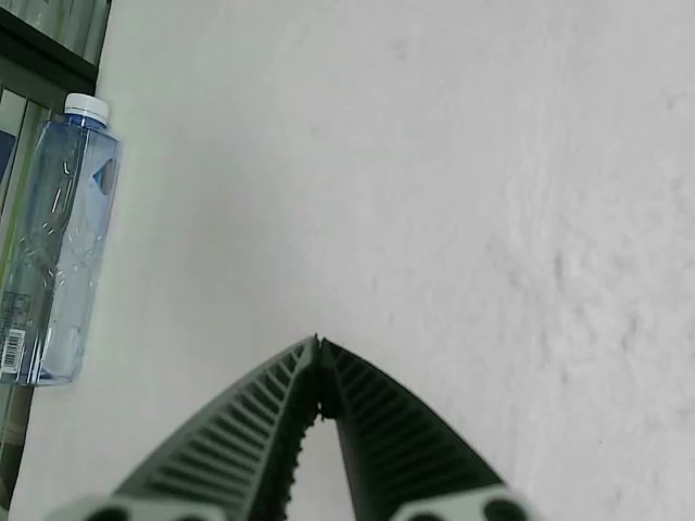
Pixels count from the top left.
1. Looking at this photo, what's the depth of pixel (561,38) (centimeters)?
about 31.8 cm
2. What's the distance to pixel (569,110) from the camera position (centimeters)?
about 31.0 cm
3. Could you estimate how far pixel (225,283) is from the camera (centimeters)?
about 37.5 cm
